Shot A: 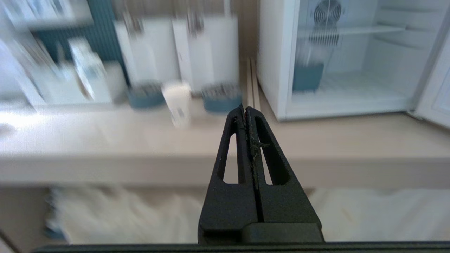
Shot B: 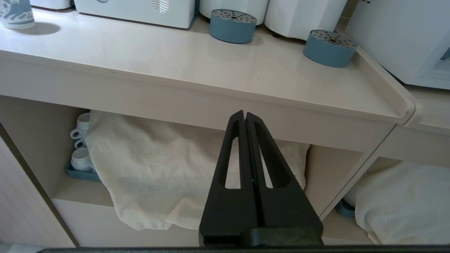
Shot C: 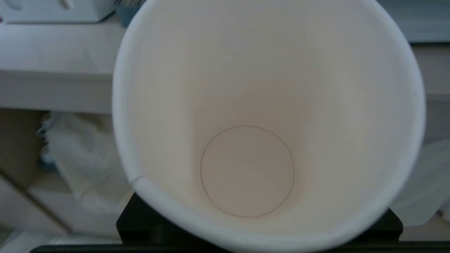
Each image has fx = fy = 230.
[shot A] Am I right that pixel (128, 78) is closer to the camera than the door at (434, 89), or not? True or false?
false
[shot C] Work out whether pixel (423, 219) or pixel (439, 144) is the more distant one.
pixel (423, 219)
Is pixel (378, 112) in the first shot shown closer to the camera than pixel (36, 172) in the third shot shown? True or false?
true
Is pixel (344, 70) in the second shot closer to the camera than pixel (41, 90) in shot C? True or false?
false
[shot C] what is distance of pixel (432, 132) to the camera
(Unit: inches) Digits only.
16.1
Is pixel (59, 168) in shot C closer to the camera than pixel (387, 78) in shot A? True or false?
false
